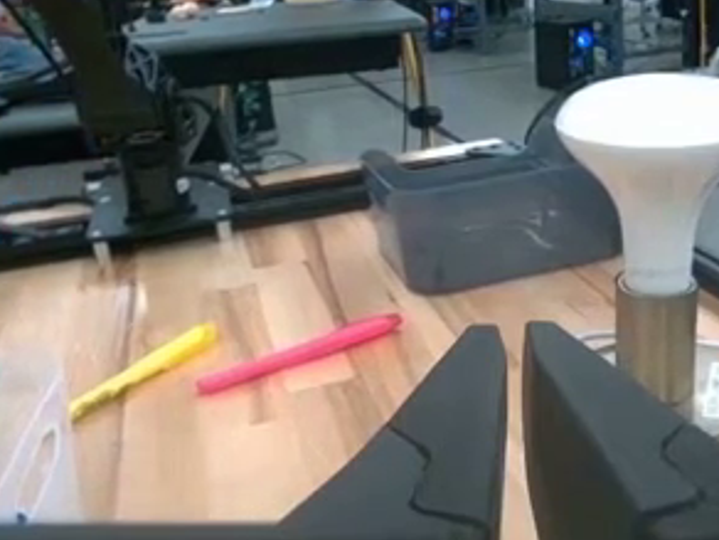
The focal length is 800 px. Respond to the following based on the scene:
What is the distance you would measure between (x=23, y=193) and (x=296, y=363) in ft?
2.280

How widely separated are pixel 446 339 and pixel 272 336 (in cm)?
12.0

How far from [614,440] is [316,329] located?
1.606ft

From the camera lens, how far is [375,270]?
64.0 centimetres

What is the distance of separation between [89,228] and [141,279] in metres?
0.098

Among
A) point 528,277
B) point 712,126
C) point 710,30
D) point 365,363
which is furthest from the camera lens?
point 710,30

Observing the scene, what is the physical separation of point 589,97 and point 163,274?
426 millimetres

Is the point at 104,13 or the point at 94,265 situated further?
the point at 94,265

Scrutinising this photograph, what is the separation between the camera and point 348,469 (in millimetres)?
67

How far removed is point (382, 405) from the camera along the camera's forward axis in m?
0.458

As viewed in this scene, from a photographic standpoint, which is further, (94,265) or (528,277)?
(94,265)

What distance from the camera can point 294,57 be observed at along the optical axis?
102.7 centimetres

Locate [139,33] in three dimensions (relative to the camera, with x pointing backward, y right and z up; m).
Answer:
(-1.094, -0.296, 0.322)

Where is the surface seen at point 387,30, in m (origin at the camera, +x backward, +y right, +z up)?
(-1.014, 0.038, 0.309)

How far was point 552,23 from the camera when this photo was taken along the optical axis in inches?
196.36

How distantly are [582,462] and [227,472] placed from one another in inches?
14.32

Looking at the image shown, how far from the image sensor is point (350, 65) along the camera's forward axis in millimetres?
1043

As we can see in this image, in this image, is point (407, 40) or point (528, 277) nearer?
point (528, 277)

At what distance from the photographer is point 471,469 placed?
66mm

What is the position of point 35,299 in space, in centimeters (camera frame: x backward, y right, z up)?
(-66.2, -25.5, -2.2)

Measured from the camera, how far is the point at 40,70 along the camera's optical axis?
119.6cm

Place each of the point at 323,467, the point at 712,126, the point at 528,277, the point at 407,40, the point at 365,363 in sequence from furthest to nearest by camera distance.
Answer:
the point at 407,40 → the point at 528,277 → the point at 365,363 → the point at 323,467 → the point at 712,126

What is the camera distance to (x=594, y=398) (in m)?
0.079
